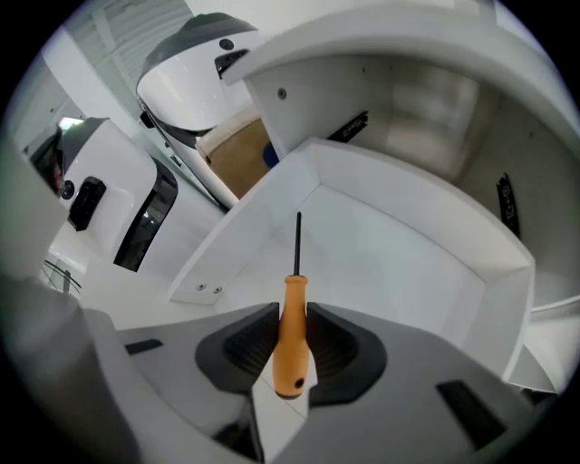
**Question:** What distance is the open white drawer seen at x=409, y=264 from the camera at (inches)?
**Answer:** That's 5.4 inches.

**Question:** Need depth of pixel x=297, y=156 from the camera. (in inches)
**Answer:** It's 6.8 inches away.

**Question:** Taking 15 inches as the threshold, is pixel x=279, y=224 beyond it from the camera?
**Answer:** no

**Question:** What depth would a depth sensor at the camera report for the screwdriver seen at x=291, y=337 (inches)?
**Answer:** It's roughly 3.7 inches from the lens.

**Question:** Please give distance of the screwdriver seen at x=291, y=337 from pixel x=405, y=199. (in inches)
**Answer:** Best guess: 7.3 inches.

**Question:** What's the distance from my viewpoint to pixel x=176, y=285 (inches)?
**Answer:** Its depth is about 5.6 inches.

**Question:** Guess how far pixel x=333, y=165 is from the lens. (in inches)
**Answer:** About 6.9 inches from the camera.

